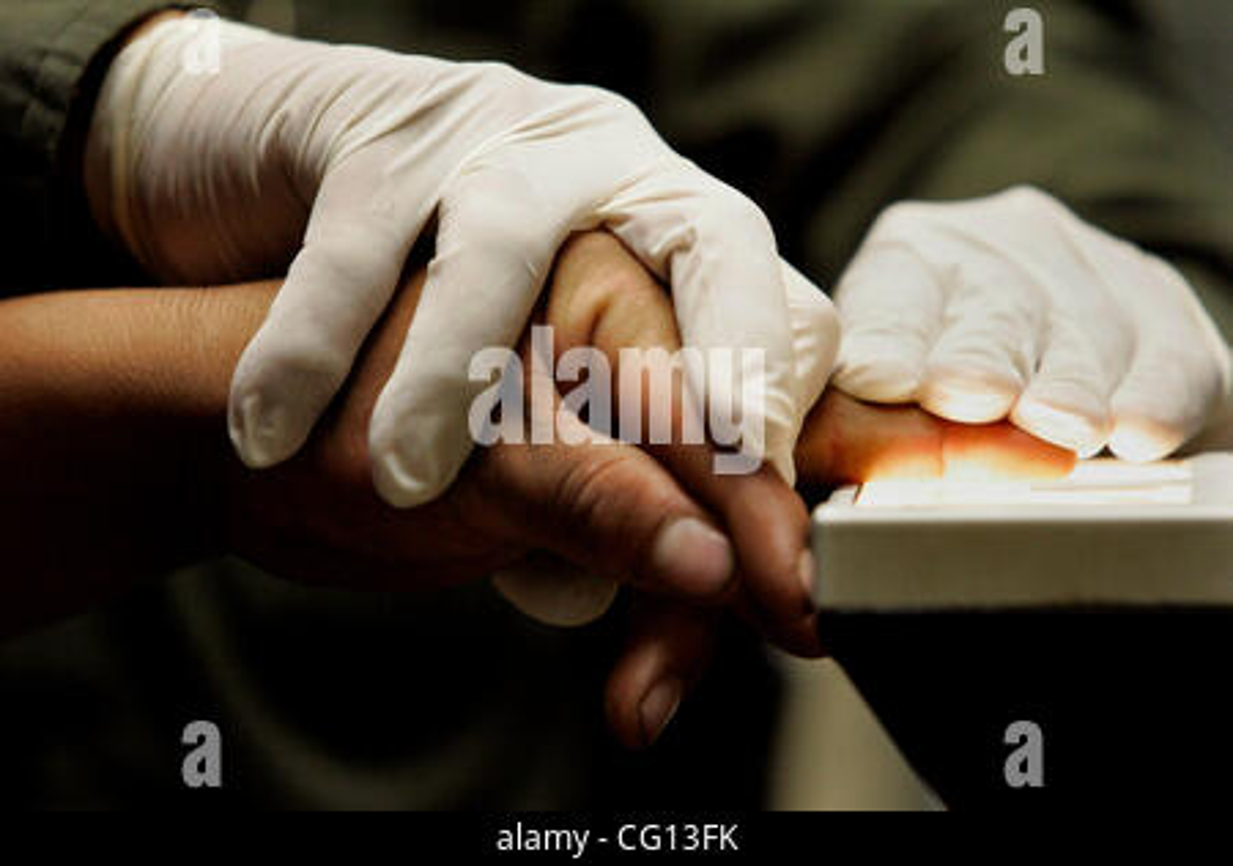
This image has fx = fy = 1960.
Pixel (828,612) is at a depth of 36.2 cm.
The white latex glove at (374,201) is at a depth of 43.1 cm.
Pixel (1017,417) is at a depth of 45.2 cm.
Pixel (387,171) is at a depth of 43.6 cm.
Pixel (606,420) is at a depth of 41.4 cm.
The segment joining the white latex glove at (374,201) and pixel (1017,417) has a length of 15.5 cm.
